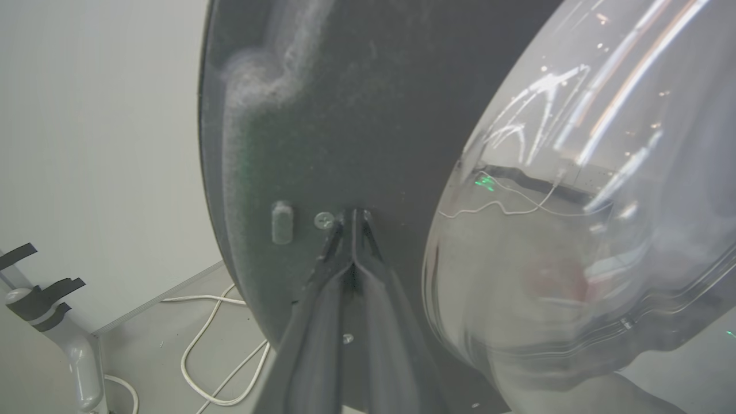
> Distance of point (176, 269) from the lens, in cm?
About 74.5 cm from the camera.
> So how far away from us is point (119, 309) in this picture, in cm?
It's about 68.1 cm away.
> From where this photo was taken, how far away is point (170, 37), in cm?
Around 53.1 cm.
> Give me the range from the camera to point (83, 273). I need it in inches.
23.6 in, roughly.
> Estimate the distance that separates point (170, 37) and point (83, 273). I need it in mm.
Roughly 544 mm.
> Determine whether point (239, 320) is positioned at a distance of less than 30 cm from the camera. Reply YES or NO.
NO
